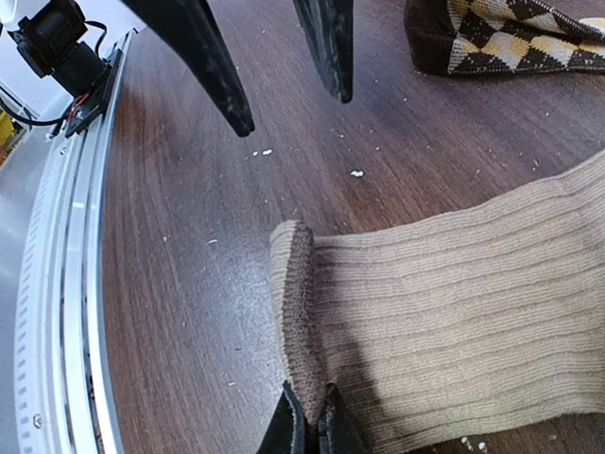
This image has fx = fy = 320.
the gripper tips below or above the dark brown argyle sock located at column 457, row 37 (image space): below
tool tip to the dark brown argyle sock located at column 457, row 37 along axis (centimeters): 11
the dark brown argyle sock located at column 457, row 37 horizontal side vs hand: right
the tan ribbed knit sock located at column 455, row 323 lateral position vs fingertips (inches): 2 to the right
